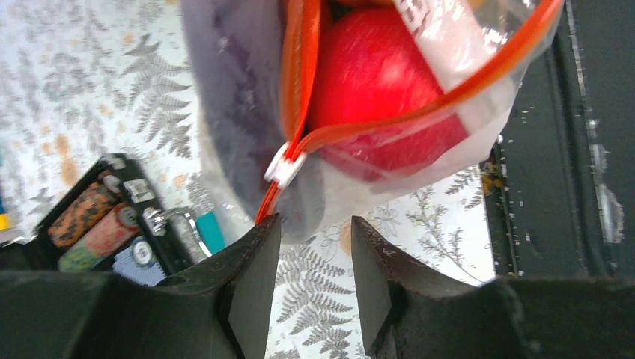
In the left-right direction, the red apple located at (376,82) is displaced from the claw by 2.1 cm right.
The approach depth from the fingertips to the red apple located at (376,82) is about 1.2 cm.
